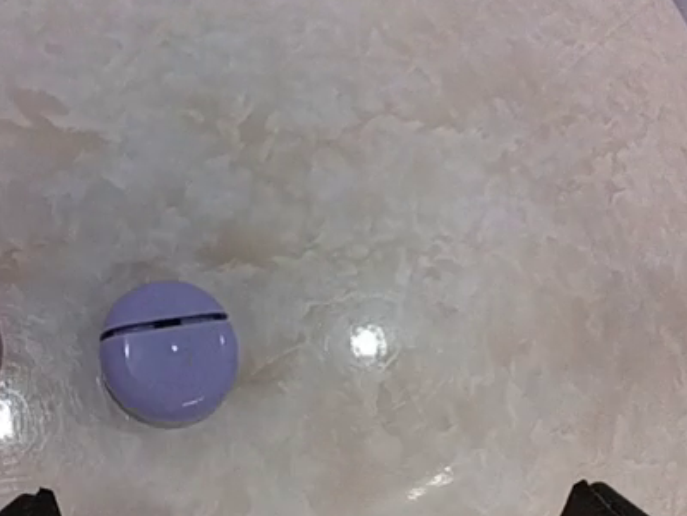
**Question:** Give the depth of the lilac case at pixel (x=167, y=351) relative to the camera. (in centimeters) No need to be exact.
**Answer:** 19 cm.

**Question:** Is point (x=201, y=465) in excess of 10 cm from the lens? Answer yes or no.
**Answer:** Yes.

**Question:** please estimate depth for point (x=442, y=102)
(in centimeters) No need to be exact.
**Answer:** 33 cm.

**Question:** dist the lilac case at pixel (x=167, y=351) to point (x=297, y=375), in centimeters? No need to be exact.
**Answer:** 6 cm.

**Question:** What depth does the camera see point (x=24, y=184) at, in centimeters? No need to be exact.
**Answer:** 21 cm.

